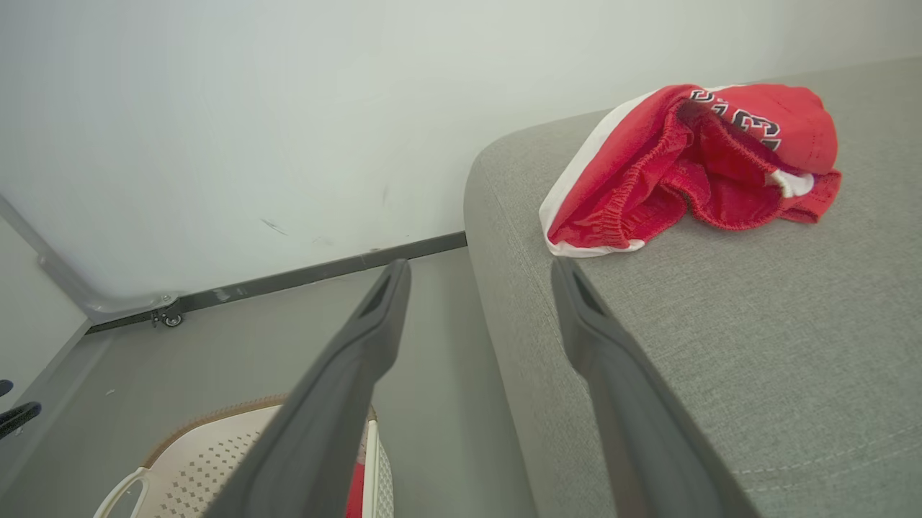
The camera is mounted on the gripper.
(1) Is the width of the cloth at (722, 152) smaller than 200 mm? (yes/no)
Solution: Yes
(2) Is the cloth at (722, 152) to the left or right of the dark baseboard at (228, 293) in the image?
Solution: Right
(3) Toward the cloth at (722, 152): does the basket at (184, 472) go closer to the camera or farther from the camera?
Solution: Closer
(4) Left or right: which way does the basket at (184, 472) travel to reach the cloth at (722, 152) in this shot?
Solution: Right
